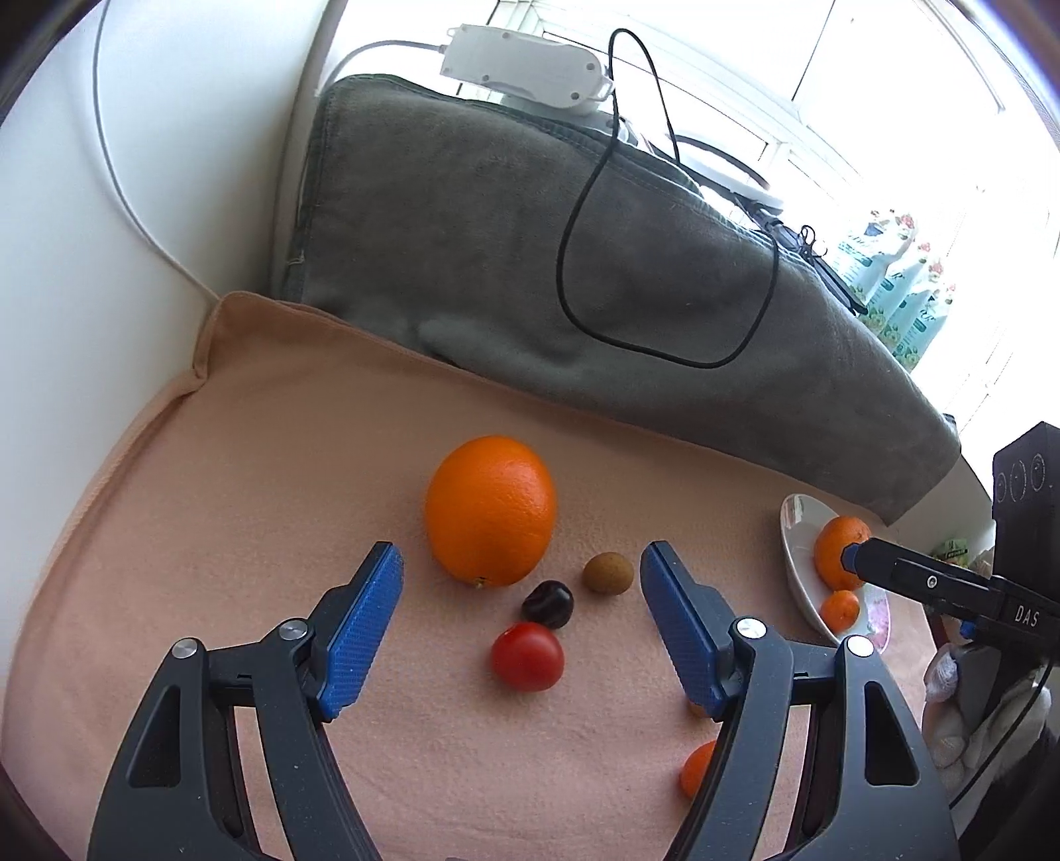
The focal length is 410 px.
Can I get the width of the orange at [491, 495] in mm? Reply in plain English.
The orange at [491, 495]: about 62 mm.

